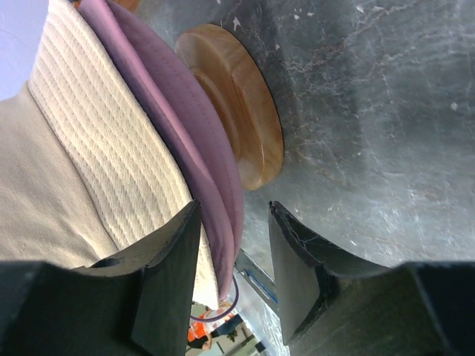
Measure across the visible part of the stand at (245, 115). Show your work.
Actual size ≈ 13.8 cm
Opposite edges: (200, 25), (275, 176)
Size in pixels = √((275 - 200)² + (176 - 25)²) = 169 px
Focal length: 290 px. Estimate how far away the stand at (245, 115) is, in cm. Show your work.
Depth = focal length × actual size / size in pixels = 290 × 13.8 / 169 = 23.7 cm
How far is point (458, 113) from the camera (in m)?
0.109
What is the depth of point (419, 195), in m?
0.141
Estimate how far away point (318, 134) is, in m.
0.185
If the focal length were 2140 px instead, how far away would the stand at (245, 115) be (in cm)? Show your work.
Depth = focal length × actual size / size in pixels = 2140 × 13.8 / 169 = 174.7 cm
